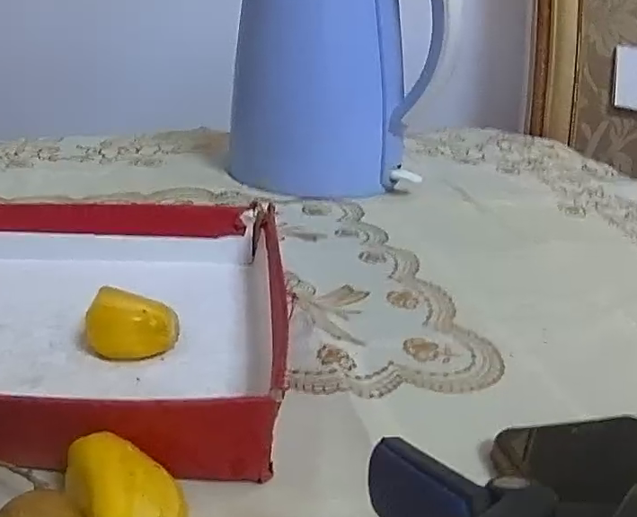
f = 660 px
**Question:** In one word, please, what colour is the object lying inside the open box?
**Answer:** Yellow

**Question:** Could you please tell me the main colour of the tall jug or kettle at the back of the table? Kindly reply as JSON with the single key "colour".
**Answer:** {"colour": "blue"}

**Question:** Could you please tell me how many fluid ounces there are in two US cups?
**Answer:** Two US cups equal 16 US fluid ounces.

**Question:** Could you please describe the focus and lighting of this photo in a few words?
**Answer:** Slightly soft focus, adequately lit

**Question:** What's farther from the viewpoint: the spot at (610, 456) or point (446, 223)? Use a full sentence.
**Answer:** Of the two, the spot at (610, 456) and point (446, 223), the farther is point (446, 223).

